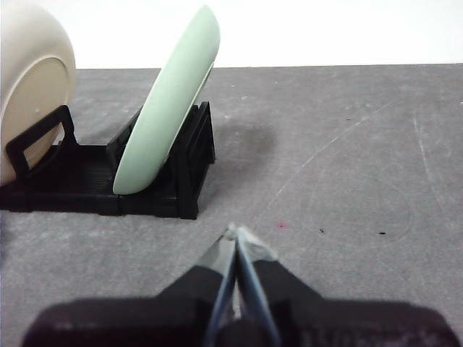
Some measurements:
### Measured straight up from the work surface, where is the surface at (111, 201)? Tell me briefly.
Its height is 1.7 centimetres.

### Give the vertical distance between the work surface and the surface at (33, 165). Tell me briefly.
Its height is 3.0 centimetres.

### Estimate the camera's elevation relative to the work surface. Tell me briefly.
It's 21.6 centimetres up.

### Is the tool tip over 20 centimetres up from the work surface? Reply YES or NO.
NO

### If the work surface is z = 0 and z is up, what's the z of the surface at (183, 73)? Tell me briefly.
It's 14.4 centimetres up.

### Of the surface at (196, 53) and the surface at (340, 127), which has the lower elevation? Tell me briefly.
The surface at (340, 127) is lower.

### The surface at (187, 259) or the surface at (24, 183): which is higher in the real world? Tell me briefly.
The surface at (24, 183) is higher.

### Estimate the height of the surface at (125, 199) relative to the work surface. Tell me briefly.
Its height is 1.9 centimetres.

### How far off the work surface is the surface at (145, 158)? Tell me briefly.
Its height is 8.9 centimetres.

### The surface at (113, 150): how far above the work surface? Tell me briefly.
Its height is 7.0 centimetres.

